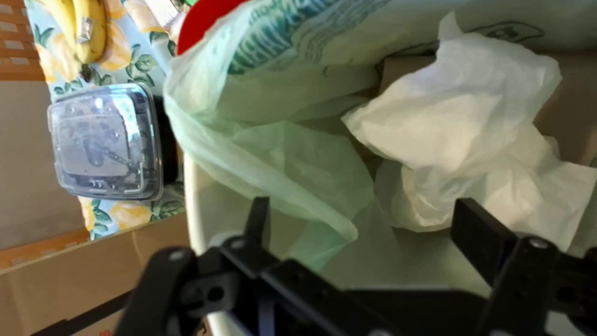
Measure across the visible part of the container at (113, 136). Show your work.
Real span ≈ 15.0 cm
Edge pixels: (105, 86), (121, 199)
Apparent span = √((121 − 105)² + (199 − 86)²) = 114 px
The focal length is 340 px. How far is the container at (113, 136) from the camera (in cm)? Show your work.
Distance = focal length × real span / apparent span = 340 × 15.0 / 114 = 44.7 cm
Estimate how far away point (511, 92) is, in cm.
16.0
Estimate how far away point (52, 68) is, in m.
0.586
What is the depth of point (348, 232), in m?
0.168
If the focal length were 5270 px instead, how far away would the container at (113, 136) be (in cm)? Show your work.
Distance = focal length × real span / apparent span = 5270 × 15.0 / 114 = 693.4 cm
